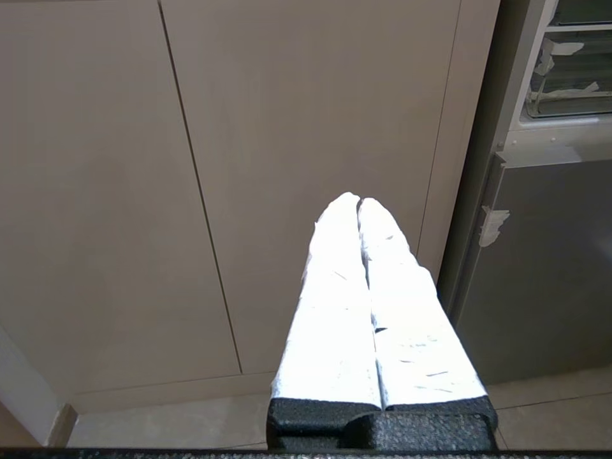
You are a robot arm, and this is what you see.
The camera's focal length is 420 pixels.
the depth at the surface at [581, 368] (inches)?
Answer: It's about 45.9 in away.
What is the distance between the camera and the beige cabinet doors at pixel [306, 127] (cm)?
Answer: About 64.4 cm from the camera.
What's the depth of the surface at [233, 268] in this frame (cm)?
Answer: Its depth is about 81.4 cm.
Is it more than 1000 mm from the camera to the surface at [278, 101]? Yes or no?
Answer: No.
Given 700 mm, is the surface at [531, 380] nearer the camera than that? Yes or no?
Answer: No.
